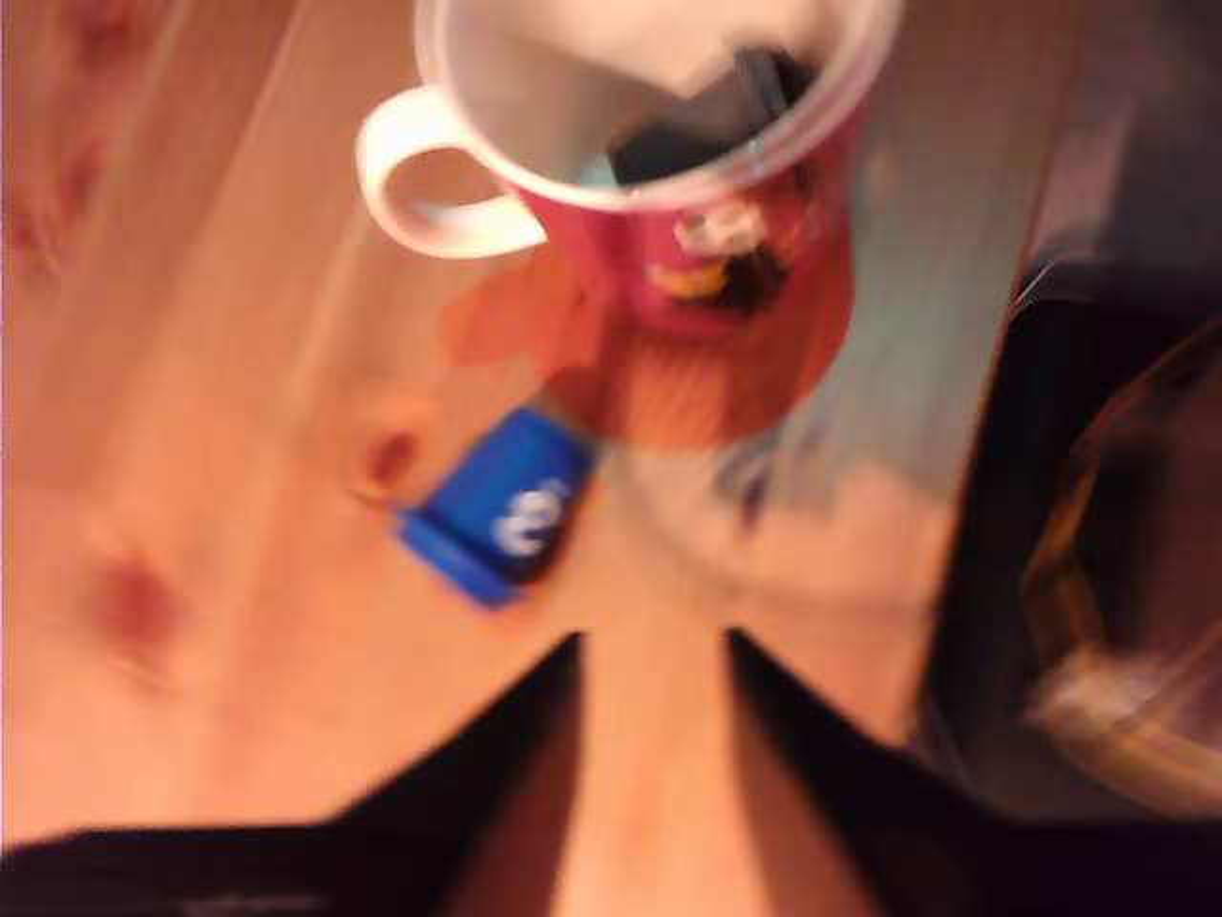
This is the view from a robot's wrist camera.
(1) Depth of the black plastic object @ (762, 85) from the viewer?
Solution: The black plastic object @ (762, 85) lies at roughly 19.3 cm from the camera.
